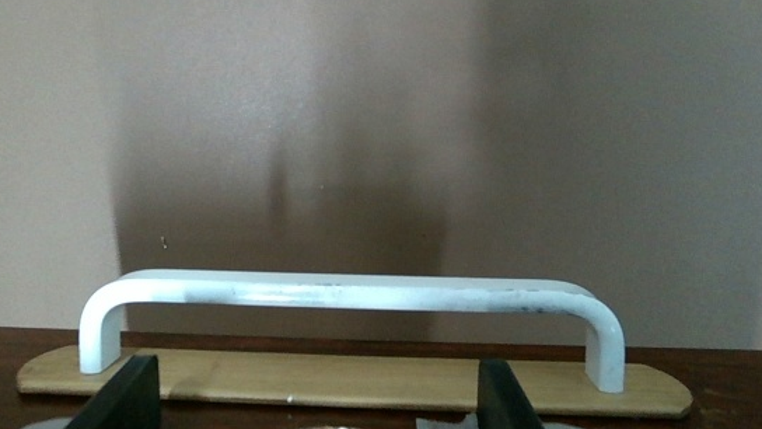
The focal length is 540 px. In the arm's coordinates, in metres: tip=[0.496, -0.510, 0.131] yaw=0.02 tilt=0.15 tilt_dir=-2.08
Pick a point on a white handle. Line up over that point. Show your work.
White handle: pixel (157, 286)
Spot straight below the gripper: (319, 372)
Error right in the image ≈ -0.049 m
Error up in the image ≈ 0.026 m
Image right, in the arm's axes = (cos(yaw), sin(yaw)) = (cos(0.02), sin(0.02)) = (1.000, 0.020)
Image up, in the arm's axes = (-sin(yaw), cos(yaw)) = (-0.020, 1.000)
Move = error right × image right + error up × image up = -0.049 × (1.000, 0.020) + 0.026 × (-0.020, 1.000) = (-0.050, 0.025) m
Target = tip + move = (0.496, -0.510) + (-0.050, 0.025) = (0.446, -0.485) m
Distance to move = √((-0.050)² + 0.025²) = 0.056 m
Already lined up (within 0.02 m)? 0.056 ≥ 0.02, so no
